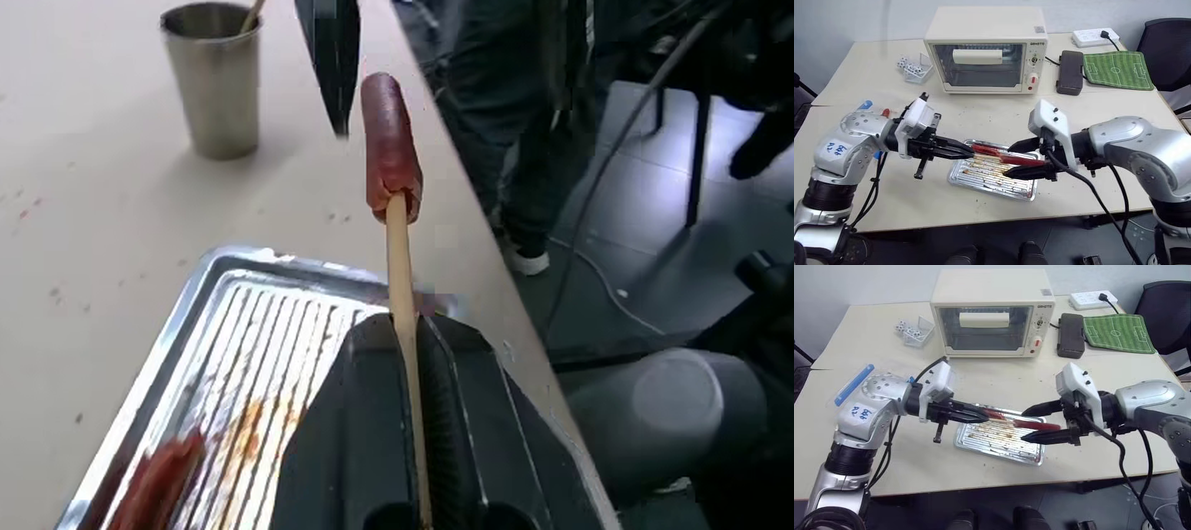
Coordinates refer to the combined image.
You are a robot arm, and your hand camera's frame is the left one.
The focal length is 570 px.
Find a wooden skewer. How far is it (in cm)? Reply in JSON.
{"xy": [402, 287], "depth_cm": 10.5}
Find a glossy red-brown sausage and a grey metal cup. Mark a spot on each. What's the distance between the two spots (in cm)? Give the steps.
Glossy red-brown sausage: at (392, 143), depth ≈ 13.3 cm
Grey metal cup: at (215, 79), depth ≈ 35.0 cm
Offset across the image ≈ 13.9 cm
Depth offset = 35.0 − 13.3 = 21.7 cm
Straight-line distance = √(offset across the image² + depth offset²) = √(13.9² + 21.7²) = 25.8 cm
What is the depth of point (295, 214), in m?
0.35
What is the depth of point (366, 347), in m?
0.08
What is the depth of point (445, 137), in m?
0.42
